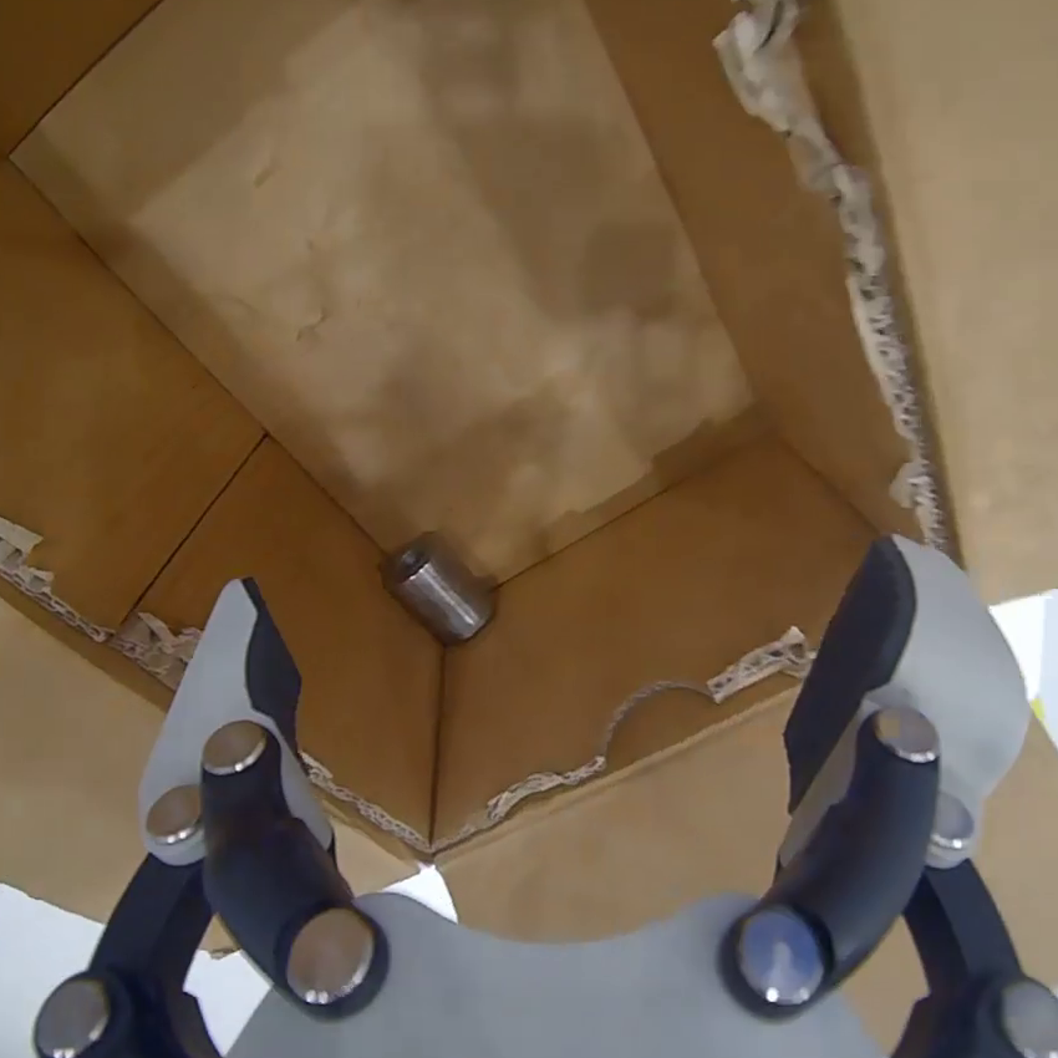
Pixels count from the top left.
1. Moving the box at x=278, y=224 horizontally to reach the metal cylinder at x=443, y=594: right or left?
[A] left
[B] right
[B]
2. Is the measured width of the metal cylinder below 6 cm?
[A] No
[B] Yes
[B]
3. To bring the box at x=278, y=224 over to the metal cylinder, does the robot need to move it down or up in the image?
[A] down
[B] up
[A]
